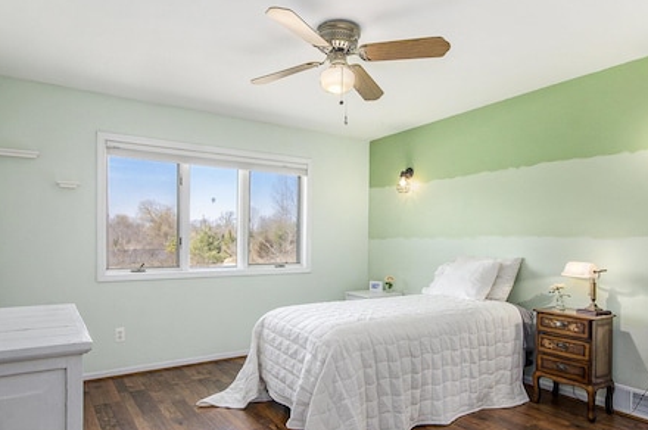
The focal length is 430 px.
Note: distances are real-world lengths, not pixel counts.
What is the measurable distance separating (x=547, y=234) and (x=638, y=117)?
40.9 inches

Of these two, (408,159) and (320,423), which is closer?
(320,423)

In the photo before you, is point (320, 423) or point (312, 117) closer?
point (320, 423)

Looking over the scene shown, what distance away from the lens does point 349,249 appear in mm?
5286

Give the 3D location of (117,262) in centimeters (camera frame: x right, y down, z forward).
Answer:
(-187, 44, 391)

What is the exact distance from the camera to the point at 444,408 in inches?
111

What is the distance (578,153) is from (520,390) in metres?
1.90

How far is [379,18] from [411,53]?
12.5 inches

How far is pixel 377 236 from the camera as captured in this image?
5316 millimetres

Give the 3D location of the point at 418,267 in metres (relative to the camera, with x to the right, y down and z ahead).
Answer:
(1.04, 0.58, 4.71)

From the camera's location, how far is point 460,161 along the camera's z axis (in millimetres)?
4346

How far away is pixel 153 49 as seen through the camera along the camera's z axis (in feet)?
9.79

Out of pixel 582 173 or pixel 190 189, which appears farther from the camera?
pixel 190 189

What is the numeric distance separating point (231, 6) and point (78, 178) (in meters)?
2.17

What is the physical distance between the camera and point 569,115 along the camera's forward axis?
3.48m

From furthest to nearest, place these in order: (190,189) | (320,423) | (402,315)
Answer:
1. (190,189)
2. (402,315)
3. (320,423)

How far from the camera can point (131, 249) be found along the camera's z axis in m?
3.99

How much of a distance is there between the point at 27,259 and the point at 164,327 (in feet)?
4.07

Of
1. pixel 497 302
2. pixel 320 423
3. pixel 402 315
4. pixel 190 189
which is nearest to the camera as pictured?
pixel 320 423

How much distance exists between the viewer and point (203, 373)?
386 centimetres

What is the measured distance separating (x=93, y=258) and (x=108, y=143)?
1010 mm

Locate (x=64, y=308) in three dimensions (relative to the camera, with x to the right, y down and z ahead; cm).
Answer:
(-111, 40, 183)

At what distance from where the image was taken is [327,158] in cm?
514
